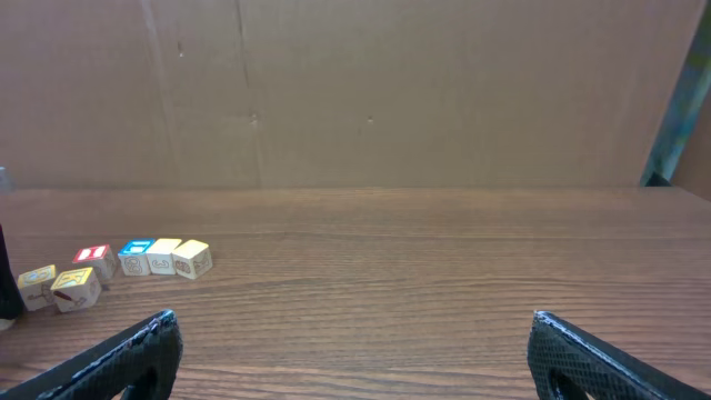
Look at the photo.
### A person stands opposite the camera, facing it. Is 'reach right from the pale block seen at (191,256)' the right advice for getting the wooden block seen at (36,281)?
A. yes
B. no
A.

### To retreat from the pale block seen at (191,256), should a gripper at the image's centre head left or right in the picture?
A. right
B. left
A.

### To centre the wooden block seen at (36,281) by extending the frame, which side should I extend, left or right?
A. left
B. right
A.

